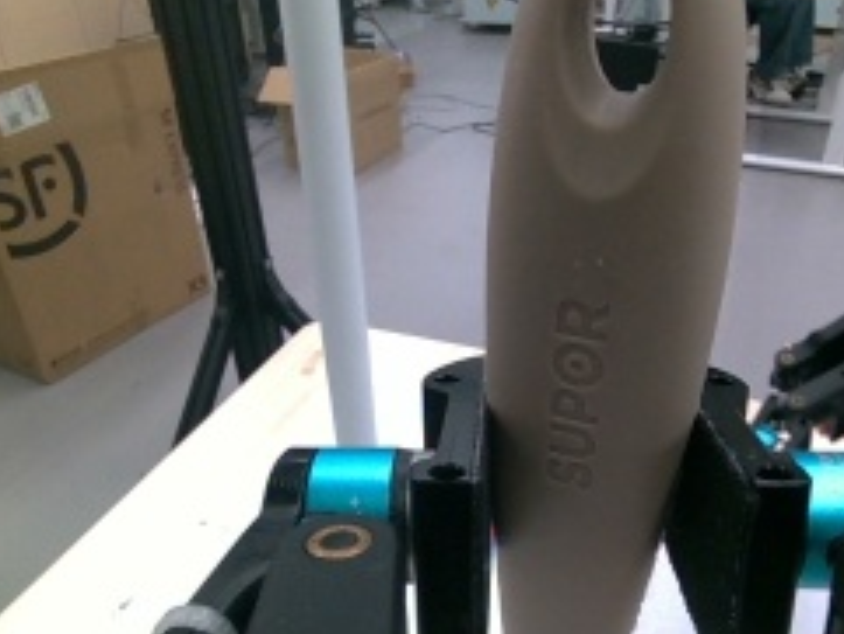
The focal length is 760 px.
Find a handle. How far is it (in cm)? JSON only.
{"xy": [614, 162], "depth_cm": 7.4}
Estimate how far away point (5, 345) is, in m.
1.706
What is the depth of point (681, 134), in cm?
7.2
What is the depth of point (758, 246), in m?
2.343
